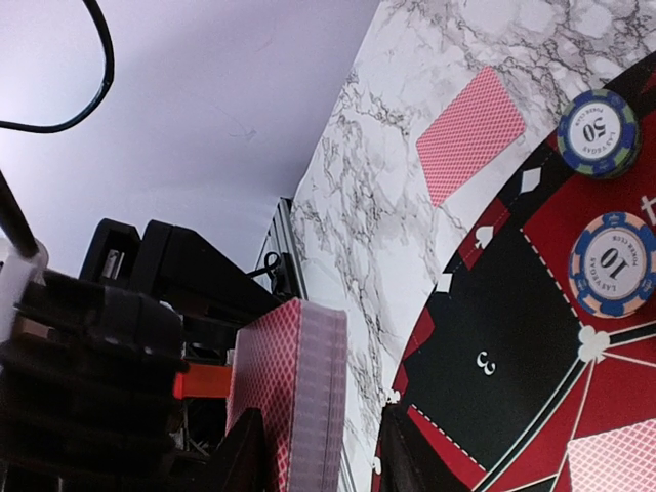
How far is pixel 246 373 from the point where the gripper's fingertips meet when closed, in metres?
0.042

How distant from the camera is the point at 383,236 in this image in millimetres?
290

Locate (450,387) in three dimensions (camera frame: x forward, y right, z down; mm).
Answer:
(190, 78, 87)

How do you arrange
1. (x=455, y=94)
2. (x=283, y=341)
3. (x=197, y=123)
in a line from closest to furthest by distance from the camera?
1. (x=283, y=341)
2. (x=455, y=94)
3. (x=197, y=123)

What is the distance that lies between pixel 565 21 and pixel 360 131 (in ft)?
0.792

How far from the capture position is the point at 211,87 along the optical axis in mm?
449

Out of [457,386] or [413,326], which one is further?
[413,326]

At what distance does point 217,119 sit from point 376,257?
0.338 m

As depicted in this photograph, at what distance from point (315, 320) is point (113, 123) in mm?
517

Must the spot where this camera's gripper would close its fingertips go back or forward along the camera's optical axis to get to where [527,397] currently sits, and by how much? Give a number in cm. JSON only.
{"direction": "forward", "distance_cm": 4.7}

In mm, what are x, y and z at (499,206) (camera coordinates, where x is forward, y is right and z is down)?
(179, 100, -20)

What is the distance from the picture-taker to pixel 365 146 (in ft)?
1.123

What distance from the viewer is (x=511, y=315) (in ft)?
0.527

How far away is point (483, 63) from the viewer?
20.0 cm

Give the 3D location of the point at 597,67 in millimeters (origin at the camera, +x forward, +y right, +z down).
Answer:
(123, 138, -87)

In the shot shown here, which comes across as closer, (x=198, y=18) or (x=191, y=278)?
(x=191, y=278)

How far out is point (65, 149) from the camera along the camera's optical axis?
0.455 metres

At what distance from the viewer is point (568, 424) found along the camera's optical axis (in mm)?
116

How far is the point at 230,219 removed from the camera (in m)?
0.634

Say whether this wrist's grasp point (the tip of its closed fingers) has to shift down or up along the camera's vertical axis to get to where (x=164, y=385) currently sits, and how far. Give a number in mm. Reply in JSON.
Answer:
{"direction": "up", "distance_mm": 35}

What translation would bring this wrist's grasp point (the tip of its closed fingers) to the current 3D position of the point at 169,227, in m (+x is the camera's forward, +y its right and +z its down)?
(0.021, -0.053, -0.057)

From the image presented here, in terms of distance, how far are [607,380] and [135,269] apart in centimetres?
18.7

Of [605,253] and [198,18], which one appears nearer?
[605,253]

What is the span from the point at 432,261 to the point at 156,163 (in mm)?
467

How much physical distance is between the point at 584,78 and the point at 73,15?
537mm

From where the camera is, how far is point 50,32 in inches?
12.62

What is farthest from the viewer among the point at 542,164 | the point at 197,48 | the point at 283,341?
the point at 197,48
